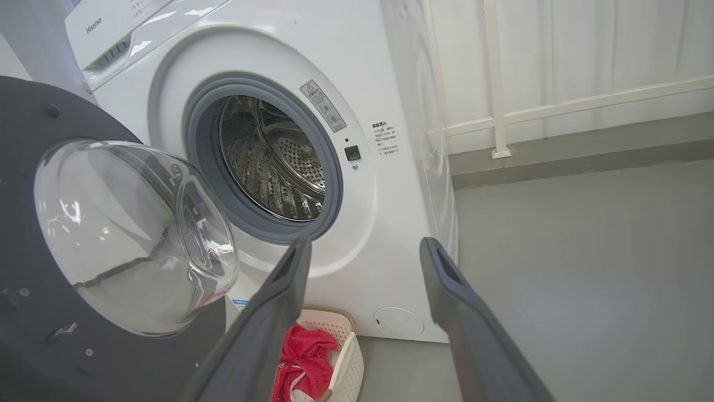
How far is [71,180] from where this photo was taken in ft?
0.93

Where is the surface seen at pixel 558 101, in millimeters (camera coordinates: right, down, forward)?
(748, -363, 989)

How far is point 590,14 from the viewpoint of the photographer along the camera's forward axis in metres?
0.84

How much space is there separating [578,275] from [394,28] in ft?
2.23

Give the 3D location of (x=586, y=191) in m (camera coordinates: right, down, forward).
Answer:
(0.764, -0.030, 0.885)

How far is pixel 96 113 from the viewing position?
1.216 feet

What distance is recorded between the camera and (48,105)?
302 mm

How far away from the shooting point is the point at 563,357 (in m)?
0.49

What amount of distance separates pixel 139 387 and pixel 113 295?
104 millimetres

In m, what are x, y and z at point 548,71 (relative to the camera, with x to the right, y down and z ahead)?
(0.687, -0.459, 0.954)

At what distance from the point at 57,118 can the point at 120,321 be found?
0.25 metres

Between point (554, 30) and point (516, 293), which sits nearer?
point (516, 293)

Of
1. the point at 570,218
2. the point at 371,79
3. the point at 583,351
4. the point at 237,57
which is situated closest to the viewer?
the point at 371,79

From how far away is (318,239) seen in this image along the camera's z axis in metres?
0.55

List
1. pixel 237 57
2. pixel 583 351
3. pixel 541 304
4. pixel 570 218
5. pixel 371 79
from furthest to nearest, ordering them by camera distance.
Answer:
pixel 570 218
pixel 541 304
pixel 583 351
pixel 237 57
pixel 371 79

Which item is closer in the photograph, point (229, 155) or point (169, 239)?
point (169, 239)

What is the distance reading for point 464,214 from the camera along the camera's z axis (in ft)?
3.23

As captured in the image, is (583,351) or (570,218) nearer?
(583,351)

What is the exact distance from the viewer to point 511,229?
839mm

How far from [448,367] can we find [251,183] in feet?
1.94

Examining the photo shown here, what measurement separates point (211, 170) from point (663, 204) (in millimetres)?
1170

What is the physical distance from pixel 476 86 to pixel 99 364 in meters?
1.21

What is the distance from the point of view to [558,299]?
59.1 centimetres
